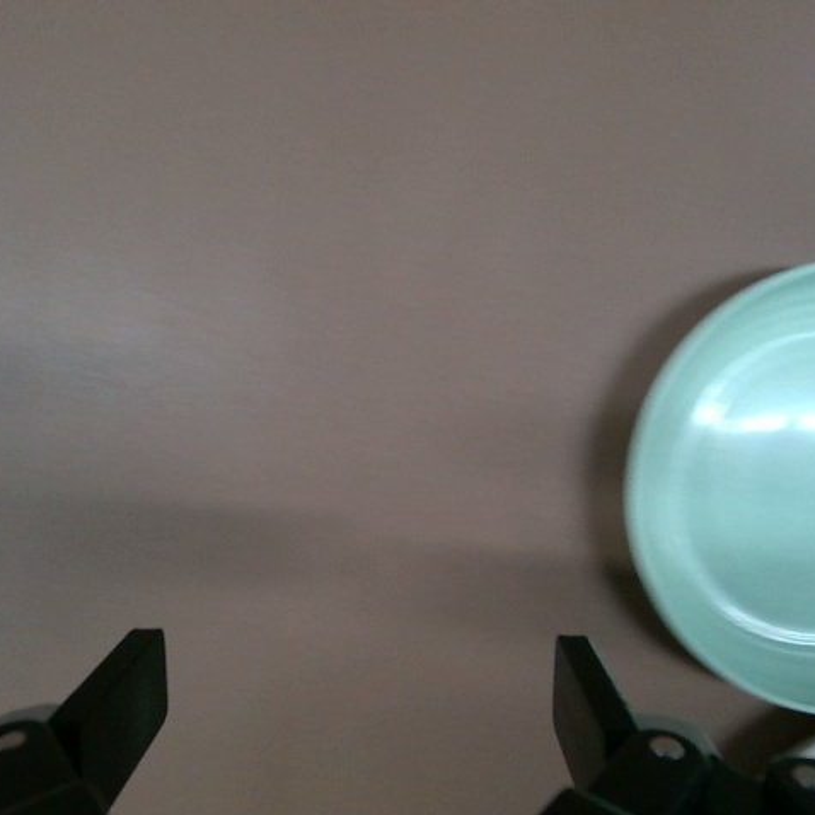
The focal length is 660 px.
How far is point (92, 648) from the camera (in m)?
0.314
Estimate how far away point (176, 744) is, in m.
0.316
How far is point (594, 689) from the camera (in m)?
0.123
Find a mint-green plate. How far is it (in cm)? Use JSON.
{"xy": [785, 481], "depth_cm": 29.9}
